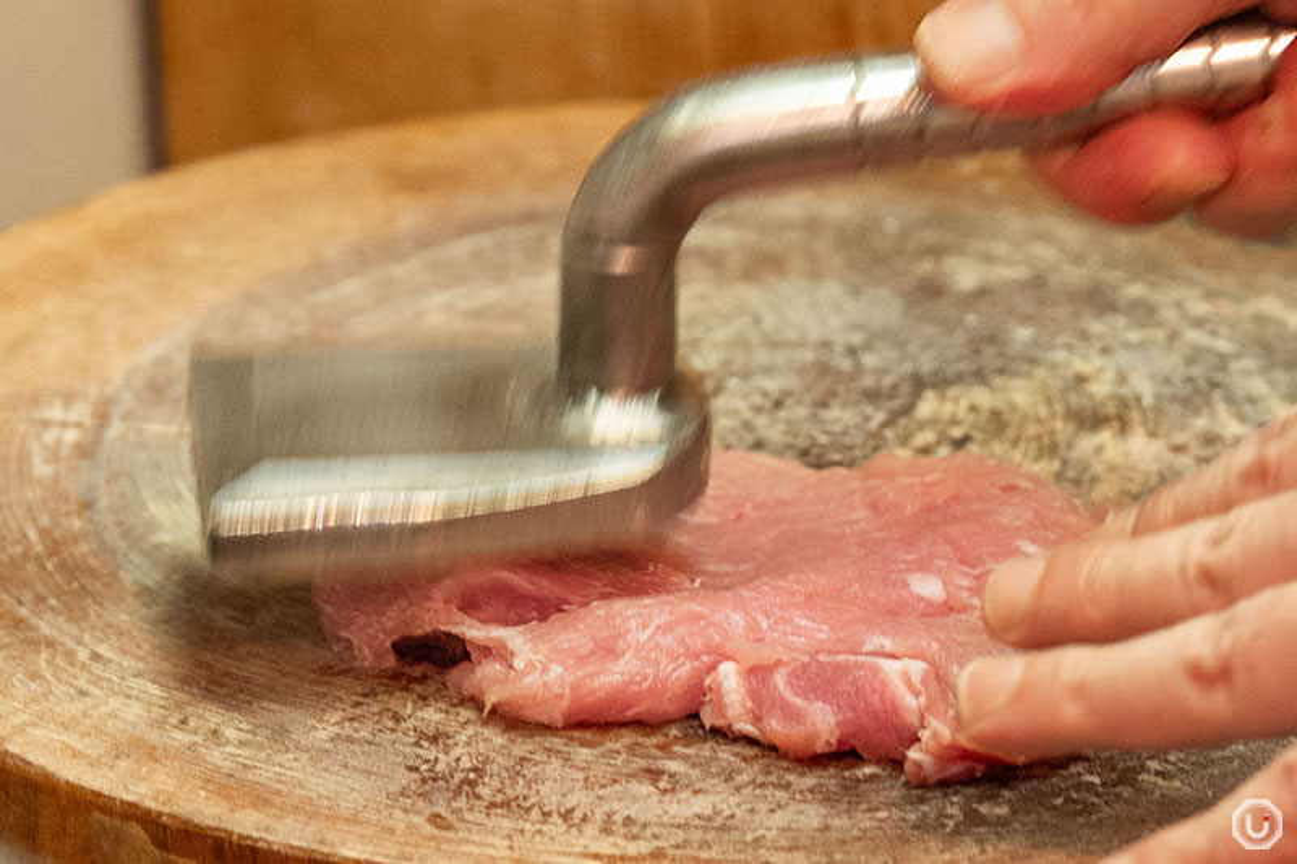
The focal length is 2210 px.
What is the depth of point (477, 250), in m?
0.539
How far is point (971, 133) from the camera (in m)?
0.394
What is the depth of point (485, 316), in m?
0.507
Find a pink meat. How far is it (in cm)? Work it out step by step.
Location: (749, 608)
Edges: (334, 641), (1087, 524)
Size in the image = √((1087 - 334)² + (641 - 524)²) = 762 px
Actual size ≈ 13.3 cm
Depth = focal length · actual size / size in the image = 2210 · 13.3 / 762 = 38.6 cm
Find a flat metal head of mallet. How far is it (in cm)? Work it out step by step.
Location: (428, 461)
Edges: (195, 461), (706, 456)
Size in the image = √((706 - 195)² + (461 - 456)²) = 511 px
Actual size ≈ 8.9 cm
Depth = focal length · actual size / size in the image = 2210 · 8.9 / 511 = 38.5 cm
